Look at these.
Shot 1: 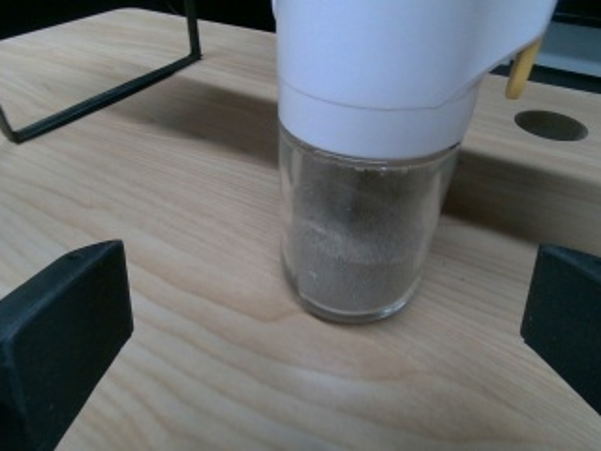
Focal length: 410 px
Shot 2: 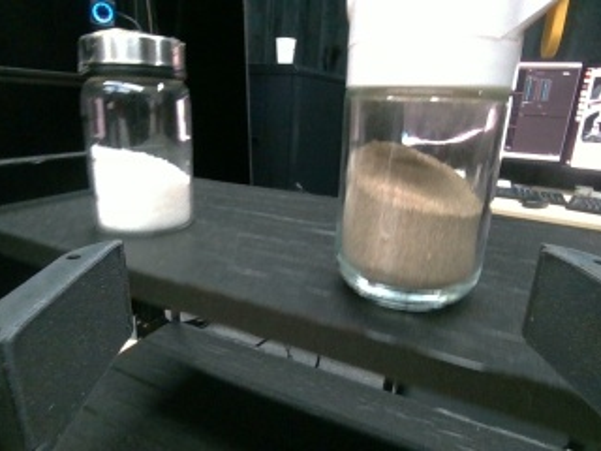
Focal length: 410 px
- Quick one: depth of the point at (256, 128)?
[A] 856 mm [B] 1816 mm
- B
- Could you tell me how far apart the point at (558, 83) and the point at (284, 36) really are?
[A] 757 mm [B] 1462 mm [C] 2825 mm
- B
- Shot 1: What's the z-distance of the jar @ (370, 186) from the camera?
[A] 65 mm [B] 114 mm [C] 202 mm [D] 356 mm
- B
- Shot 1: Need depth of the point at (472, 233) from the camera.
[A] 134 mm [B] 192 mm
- B
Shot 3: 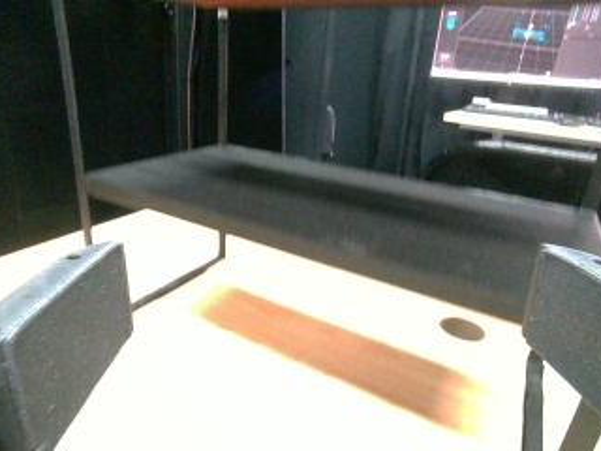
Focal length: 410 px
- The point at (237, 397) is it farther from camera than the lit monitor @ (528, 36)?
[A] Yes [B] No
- B
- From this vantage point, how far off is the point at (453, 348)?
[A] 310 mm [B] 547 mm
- A
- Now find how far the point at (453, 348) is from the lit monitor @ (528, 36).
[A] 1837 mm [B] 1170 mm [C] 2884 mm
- A
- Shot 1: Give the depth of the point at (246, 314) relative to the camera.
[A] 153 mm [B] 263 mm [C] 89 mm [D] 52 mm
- A
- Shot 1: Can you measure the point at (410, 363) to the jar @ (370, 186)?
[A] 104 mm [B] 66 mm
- B
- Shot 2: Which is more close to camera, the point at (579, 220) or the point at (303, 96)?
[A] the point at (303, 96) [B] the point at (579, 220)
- B
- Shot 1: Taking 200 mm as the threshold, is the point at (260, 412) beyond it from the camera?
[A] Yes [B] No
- B
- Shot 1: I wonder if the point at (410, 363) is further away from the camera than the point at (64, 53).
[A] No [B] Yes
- A
